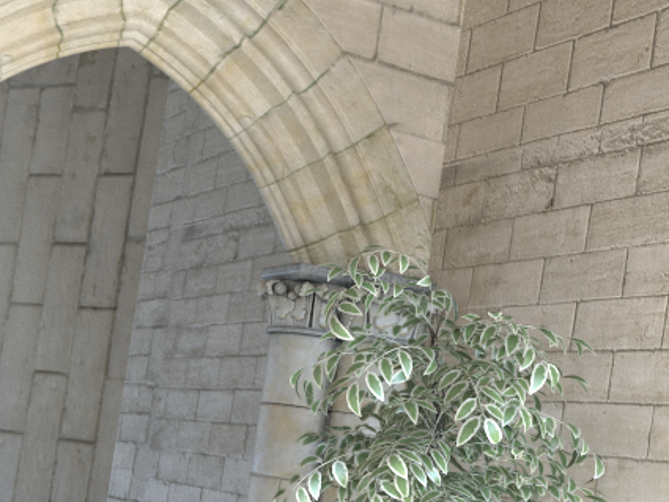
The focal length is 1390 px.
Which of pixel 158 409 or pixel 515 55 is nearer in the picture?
pixel 515 55

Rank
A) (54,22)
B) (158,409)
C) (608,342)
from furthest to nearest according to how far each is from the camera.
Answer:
(158,409) → (54,22) → (608,342)

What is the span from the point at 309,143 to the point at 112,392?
2635mm

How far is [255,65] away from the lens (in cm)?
437

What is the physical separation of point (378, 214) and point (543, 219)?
0.59 m

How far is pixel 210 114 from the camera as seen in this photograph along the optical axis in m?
4.46

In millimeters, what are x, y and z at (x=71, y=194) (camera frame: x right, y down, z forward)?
(-1342, -295, 7098)

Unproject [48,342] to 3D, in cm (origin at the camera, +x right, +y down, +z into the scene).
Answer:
(-145, 46, 697)

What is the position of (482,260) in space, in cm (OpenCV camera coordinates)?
(44, 3, 429)

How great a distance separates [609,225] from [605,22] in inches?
23.3

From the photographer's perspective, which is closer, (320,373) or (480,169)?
(320,373)

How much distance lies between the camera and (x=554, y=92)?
13.6 feet

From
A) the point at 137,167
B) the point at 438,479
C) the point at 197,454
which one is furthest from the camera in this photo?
the point at 137,167

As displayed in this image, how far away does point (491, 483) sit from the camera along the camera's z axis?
322 centimetres

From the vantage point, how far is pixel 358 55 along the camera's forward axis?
14.7 ft

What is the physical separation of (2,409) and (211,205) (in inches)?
70.5

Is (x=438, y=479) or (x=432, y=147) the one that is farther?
(x=432, y=147)

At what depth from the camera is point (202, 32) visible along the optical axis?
4368 mm

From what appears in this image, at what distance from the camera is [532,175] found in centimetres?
416

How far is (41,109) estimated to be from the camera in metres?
7.34

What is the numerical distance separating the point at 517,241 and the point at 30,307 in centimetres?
361

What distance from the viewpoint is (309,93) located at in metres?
4.37

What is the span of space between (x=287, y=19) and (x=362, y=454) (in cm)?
172
